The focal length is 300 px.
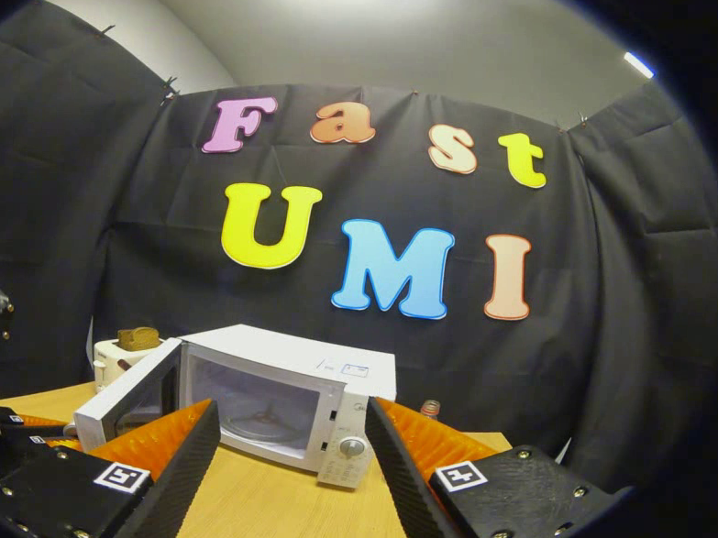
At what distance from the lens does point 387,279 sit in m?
0.88

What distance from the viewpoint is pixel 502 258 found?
88.7cm

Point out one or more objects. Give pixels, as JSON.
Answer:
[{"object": "booth wall", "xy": [7, 222]}]

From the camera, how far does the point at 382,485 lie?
1.386 feet

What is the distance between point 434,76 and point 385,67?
41.7 cm

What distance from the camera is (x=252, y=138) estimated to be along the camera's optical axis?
3.232ft

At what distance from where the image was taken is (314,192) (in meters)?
0.92

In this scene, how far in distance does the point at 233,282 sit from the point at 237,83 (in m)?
2.83

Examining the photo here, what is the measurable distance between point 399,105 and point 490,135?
381 millimetres

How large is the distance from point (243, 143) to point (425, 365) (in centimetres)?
109.2

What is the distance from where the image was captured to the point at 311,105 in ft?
3.35

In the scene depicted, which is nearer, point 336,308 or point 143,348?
point 143,348

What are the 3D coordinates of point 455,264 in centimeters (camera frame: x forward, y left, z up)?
(88.8, -30.2, 1.8)

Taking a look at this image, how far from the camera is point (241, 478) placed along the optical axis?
1.175 ft

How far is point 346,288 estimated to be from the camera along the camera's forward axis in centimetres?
87.7

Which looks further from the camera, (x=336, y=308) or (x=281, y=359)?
(x=336, y=308)

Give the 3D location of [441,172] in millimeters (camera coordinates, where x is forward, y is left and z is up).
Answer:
(947, -298, 370)

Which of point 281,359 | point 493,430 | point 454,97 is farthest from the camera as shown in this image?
point 454,97
